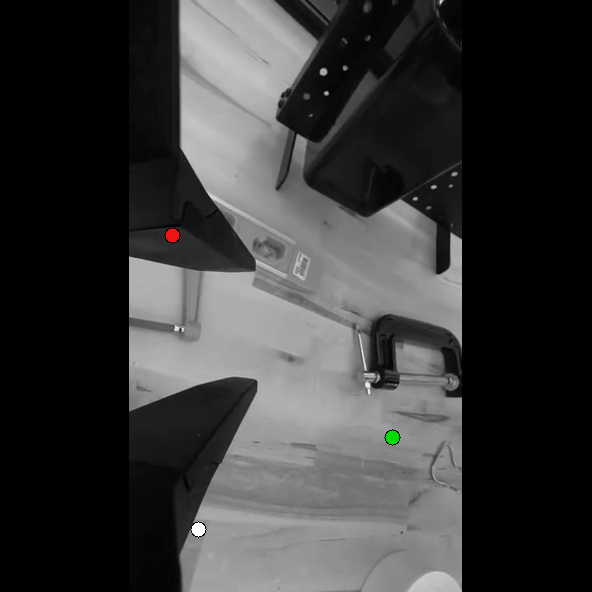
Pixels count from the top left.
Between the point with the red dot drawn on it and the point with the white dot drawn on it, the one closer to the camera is the point with the red dot drawn on it.
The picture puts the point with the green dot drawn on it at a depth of 0.31 m.
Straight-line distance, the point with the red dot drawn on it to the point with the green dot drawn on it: 0.32 m.
